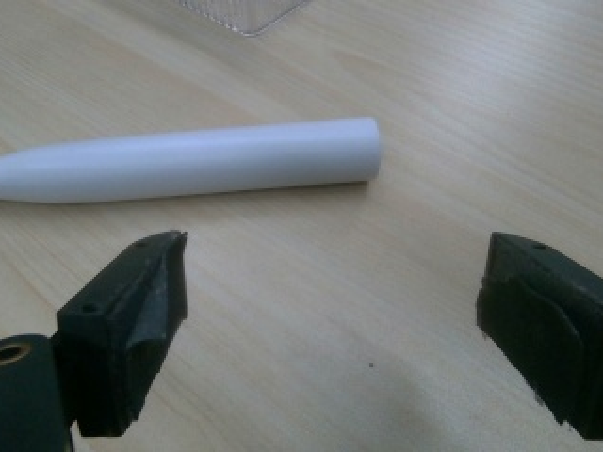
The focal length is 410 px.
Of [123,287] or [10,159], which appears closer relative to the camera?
[123,287]

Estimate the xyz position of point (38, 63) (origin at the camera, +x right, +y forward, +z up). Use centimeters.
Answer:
(-14.2, 21.7, 8.8)

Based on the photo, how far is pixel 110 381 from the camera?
0.065m

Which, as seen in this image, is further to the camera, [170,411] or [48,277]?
[48,277]

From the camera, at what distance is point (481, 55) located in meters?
0.216

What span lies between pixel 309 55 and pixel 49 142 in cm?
13.5

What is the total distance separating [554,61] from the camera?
0.214 m

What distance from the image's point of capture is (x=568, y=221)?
16.3 cm

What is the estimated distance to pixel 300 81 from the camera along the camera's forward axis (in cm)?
20.6

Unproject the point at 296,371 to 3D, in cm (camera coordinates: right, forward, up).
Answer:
(-0.2, 13.4, -4.8)

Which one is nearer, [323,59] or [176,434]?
[176,434]

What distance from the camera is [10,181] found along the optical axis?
0.152 m

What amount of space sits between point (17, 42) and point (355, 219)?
0.711 feet

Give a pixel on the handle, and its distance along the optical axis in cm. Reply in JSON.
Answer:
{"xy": [179, 161], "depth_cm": 15.6}

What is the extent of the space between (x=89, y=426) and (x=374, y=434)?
8.6cm

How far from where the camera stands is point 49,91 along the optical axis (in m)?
0.205

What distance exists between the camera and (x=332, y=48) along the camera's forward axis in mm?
220

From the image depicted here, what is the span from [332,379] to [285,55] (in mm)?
165
